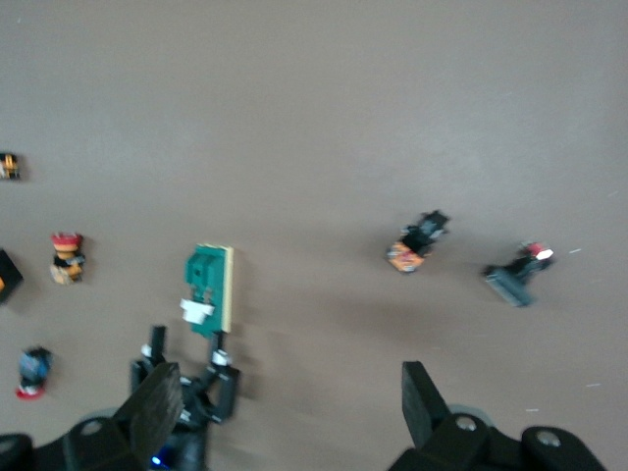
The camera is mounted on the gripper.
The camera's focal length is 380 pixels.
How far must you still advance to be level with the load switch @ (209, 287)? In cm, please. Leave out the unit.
31.2
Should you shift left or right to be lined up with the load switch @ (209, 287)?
left
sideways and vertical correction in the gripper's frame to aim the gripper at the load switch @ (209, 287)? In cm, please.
12.1 to the left, then 4.1 down
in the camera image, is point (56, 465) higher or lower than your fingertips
lower
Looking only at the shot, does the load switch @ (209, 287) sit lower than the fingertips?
no
